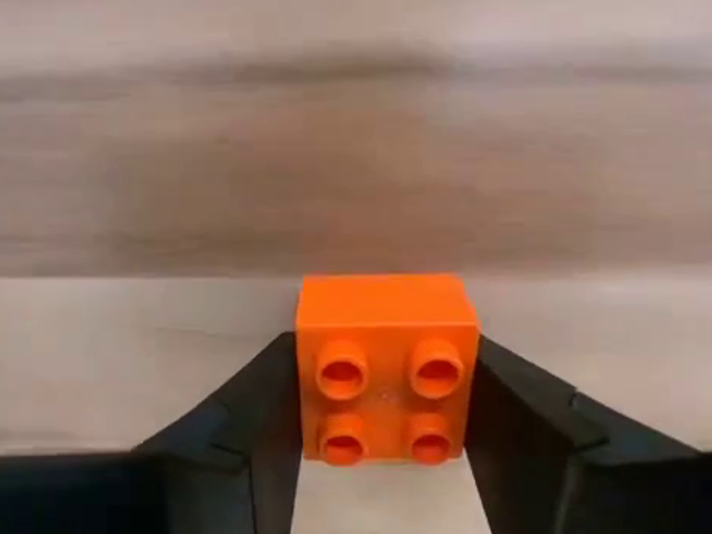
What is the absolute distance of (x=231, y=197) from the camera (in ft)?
0.33

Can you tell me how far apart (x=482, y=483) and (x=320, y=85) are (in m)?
0.08

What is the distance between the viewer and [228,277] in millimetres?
106

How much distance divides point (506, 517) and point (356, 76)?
3.12 inches

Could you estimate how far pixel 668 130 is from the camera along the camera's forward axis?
0.10 metres

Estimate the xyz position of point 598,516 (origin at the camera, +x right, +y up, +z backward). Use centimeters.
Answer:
(2.7, -2.8, -5.6)

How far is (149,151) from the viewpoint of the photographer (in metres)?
0.10

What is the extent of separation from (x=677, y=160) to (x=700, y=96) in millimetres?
12

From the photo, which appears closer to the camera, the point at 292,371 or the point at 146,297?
the point at 292,371

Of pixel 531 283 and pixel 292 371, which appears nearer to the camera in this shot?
pixel 292 371

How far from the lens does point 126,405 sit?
0.389ft

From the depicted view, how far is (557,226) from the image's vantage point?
10.6 cm

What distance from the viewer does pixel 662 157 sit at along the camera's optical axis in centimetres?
10.1

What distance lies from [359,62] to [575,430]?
6.9cm

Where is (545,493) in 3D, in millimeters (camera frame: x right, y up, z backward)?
(25, -30, -67)

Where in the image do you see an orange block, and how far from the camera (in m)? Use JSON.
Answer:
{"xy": [385, 367], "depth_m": 0.089}

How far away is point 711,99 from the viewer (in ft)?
0.32
